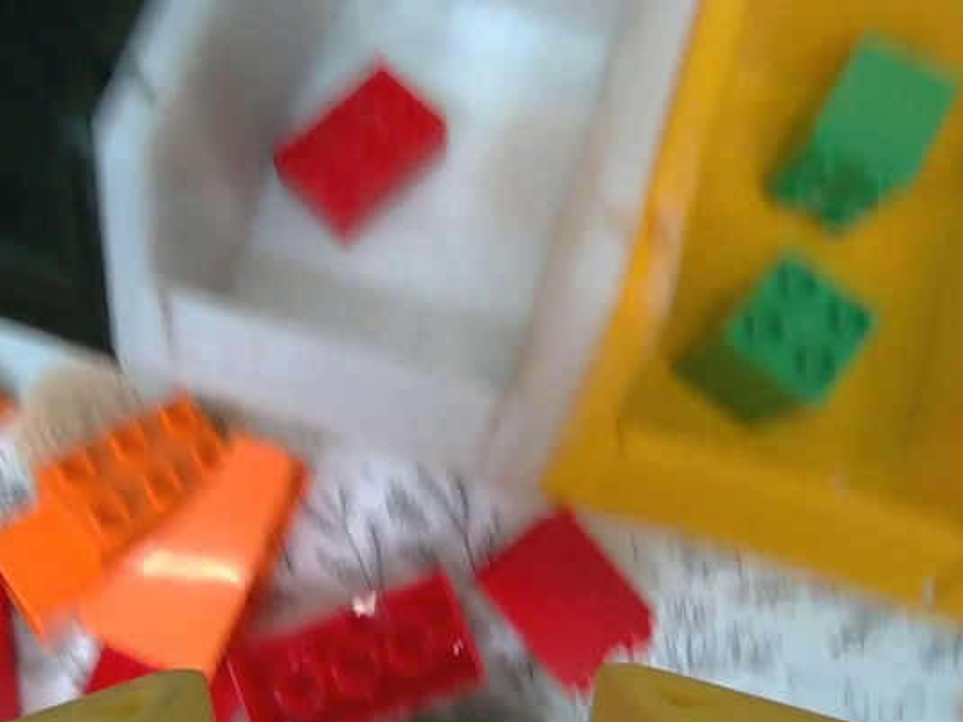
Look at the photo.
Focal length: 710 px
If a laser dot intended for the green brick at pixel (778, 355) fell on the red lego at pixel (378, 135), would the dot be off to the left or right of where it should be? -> left
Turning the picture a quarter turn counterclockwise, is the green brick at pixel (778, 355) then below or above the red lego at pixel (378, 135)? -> above
